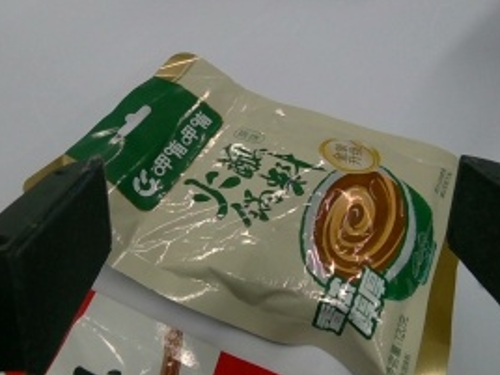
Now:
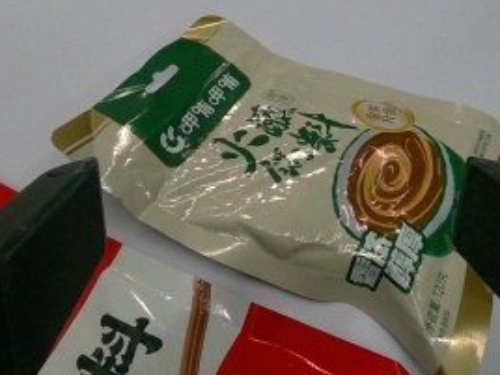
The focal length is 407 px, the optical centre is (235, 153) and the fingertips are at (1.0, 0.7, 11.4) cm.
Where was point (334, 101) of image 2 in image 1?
[304, 140]
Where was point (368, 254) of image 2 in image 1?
[333, 301]
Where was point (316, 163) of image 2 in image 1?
[284, 206]
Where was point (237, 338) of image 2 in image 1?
out of view
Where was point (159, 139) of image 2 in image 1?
[132, 183]
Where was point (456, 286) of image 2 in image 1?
[416, 329]
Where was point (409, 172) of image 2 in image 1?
[373, 215]
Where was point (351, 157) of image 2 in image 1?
[318, 200]
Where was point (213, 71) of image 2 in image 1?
[186, 110]
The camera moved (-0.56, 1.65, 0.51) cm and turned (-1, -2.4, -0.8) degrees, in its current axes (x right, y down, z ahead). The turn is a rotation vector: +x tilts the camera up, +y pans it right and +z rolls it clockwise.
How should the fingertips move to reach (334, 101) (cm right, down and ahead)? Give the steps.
Same point in image 1: (304, 140)
Lens distortion: small
Corrected for the turn = (304, 140) rotated by (1, 2.4, 0.8) degrees = (322, 134)
Disparity in y = 134 - 101 = 33 px
Pixels from centre = 134 - 153 = -19 px
Depth = (focal length * move down - pixels from centre * move ahead) / disparity = (407 * 1.65 - (-19) * 0.51) / 33 = (671.55 - (-9.69)) / 33 = 681.24 / 33 = 20.6 cm
Right of the camera = (x - centre x) * depth / focal length = (334 - 235) * 20.6 / 407 = 5.0 cm
Down from the camera = (y - centre y) * depth / focal length = (101 - 153) * 20.6 / 407 = -2.6 cm
From the fingertips = (right, down, depth) - fingertips = (5.0, -2.6, 20.6) - (1.0, 0.7, 11.4) = (4.0, -3.3, 9.2) cm
Between the fingers? no
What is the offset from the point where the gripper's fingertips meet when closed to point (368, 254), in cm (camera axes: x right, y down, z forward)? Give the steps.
Same point in image 1: (333, 301)
Lens distortion: small
Corrected for the turn = (333, 301) rotated by (1, 2.4, 0.8) degrees = (349, 296)
Disparity in y = 296 - 254 = 42 px
Pixels from centre = 296 - 153 = 143 px
Depth = (focal length * move down - pixels from centre * move ahead) / disparity = (407 * 1.65 - 143 * 0.51) / 42 = (671.55 - 72.93) / 42 = 598.62 / 42 = 14.3 cm
Right of the camera = (x - centre x) * depth / focal length = (368 - 235) * 14.3 / 407 = 4.7 cm
Down from the camera = (y - centre y) * depth / focal length = (254 - 153) * 14.3 / 407 = 3.5 cm
From the fingertips = (right, down, depth) - fingertips = (4.7, 3.5, 14.3) - (1.0, 0.7, 11.4) = (3.7, 2.8, 2.9) cm
Between the fingers? no
